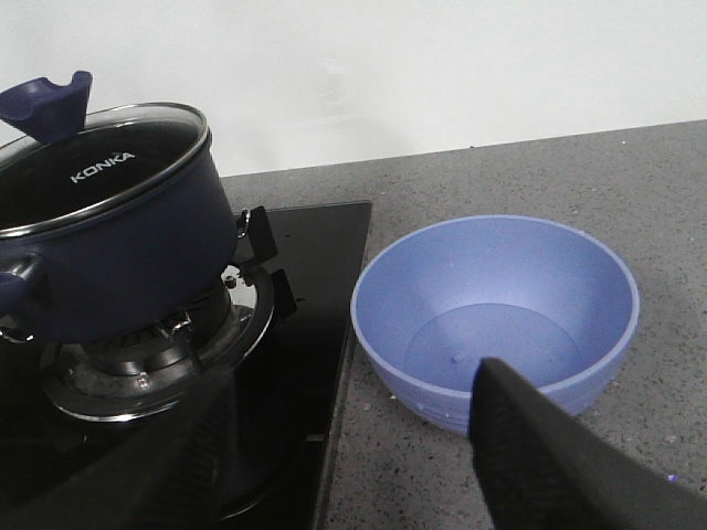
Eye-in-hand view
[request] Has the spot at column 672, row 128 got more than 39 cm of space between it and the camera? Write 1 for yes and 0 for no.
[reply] 1
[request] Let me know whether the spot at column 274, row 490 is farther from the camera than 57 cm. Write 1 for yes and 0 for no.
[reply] 0
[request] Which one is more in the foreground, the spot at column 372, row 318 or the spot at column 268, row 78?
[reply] the spot at column 372, row 318
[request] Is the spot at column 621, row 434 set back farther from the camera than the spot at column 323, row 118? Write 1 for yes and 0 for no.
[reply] 0
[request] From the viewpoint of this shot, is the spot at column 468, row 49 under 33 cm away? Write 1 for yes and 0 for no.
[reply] 0
